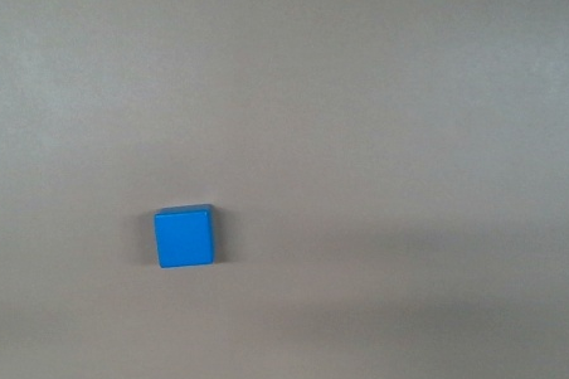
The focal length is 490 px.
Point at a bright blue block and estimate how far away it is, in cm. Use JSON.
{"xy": [185, 237], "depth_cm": 44.3}
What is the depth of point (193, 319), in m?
0.512
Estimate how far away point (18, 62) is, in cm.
45.6
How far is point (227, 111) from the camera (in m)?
0.463
